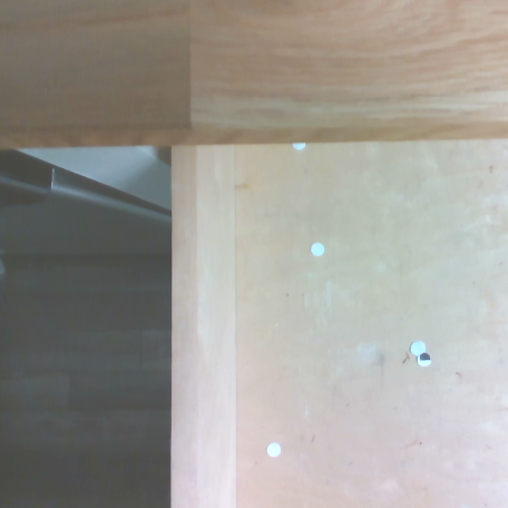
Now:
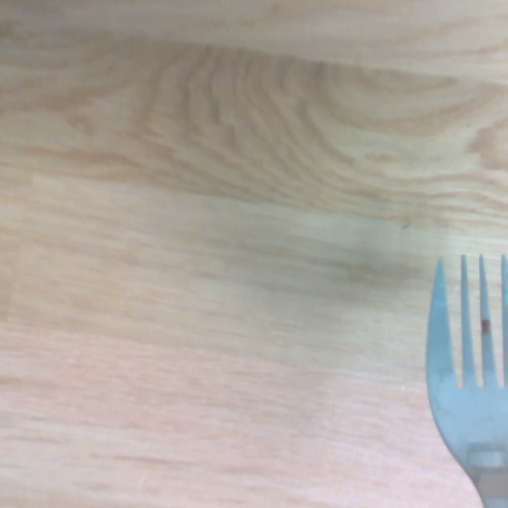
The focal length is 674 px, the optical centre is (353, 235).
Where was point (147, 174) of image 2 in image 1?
out of view
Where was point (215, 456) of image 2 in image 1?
out of view
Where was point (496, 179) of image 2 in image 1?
out of view
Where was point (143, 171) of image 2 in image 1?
out of view
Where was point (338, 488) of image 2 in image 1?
out of view
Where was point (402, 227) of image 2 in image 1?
out of view
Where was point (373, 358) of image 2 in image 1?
out of view
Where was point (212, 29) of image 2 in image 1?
out of view
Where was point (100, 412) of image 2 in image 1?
out of view
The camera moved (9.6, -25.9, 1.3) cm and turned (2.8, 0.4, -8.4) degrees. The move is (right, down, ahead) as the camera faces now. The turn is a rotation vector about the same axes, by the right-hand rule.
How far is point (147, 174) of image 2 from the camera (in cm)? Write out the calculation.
Same point in image 1: out of view, so can't triangulate
Estimated depth ≈ 22.8 cm
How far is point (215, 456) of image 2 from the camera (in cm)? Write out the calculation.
Same point in image 1: out of view, so can't triangulate
Estimated depth ≈ 22.0 cm
